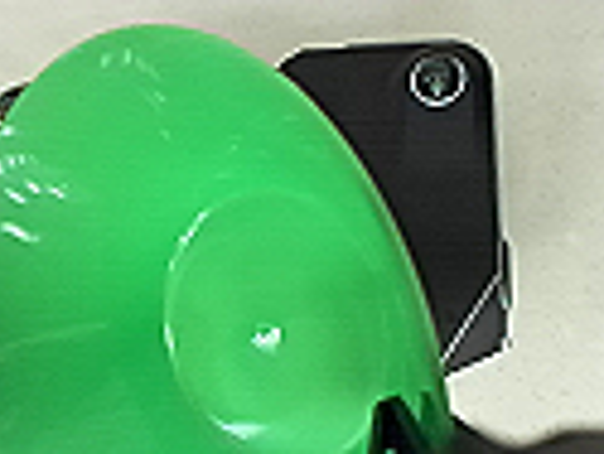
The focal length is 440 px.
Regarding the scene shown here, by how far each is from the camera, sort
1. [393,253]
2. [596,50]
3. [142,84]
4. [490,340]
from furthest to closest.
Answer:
[596,50]
[490,340]
[142,84]
[393,253]

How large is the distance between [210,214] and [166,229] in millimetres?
20

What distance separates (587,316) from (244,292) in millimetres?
659

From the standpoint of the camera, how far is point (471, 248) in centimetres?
39.3

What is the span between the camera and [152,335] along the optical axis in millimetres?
193

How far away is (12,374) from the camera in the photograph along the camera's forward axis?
181 millimetres

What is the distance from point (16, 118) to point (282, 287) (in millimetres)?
122

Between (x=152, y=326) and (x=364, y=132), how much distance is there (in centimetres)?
31.8

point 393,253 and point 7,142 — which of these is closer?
point 393,253

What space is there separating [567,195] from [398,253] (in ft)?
2.03

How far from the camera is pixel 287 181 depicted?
162 mm

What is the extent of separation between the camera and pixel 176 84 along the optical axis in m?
0.16

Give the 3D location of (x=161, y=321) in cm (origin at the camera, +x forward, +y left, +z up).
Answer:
(19.3, 5.9, -4.0)

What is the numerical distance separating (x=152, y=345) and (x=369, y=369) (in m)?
0.10

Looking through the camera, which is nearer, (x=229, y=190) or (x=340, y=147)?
(x=340, y=147)

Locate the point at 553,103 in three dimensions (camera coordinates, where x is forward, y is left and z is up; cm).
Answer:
(61.8, -37.4, 18.4)

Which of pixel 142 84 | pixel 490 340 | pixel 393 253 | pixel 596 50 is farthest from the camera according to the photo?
pixel 596 50

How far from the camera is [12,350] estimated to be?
0.18m

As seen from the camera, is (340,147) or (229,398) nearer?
(340,147)

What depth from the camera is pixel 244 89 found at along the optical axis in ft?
0.48

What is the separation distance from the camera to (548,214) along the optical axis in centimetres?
63.1

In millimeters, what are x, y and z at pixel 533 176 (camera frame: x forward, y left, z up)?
(631, -351, 77)

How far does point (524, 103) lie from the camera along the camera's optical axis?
2.095 feet
